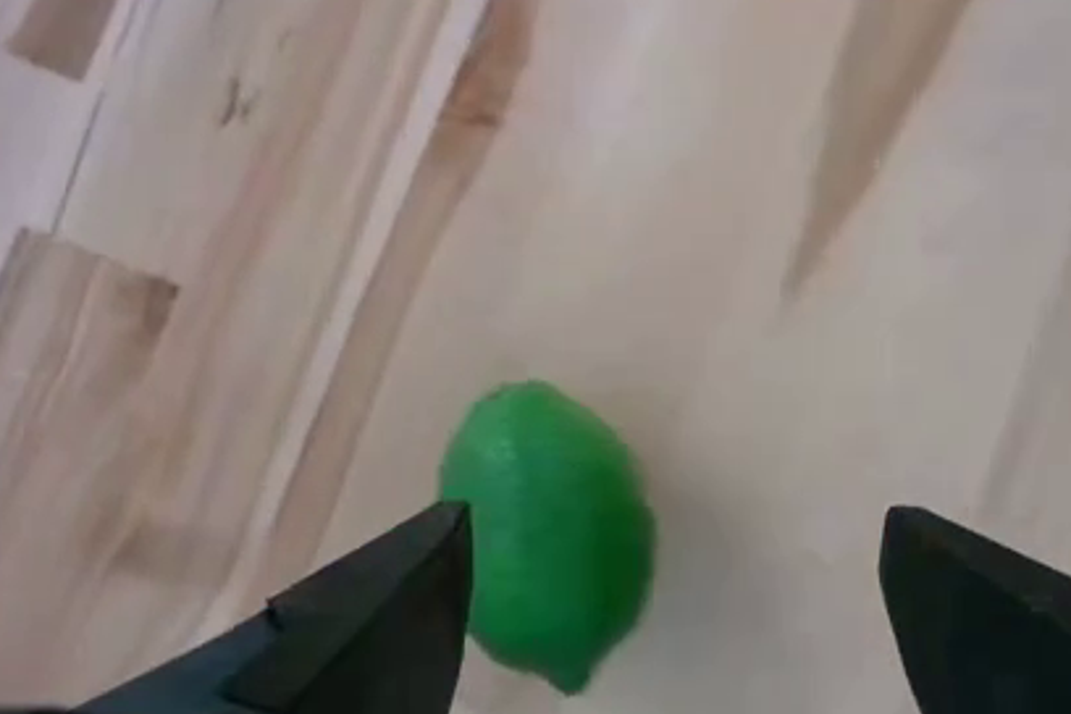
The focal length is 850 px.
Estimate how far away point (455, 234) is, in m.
0.226
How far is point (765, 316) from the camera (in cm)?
23.4
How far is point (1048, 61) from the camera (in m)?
0.243
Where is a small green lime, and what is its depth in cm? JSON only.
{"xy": [547, 536], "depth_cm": 17.0}
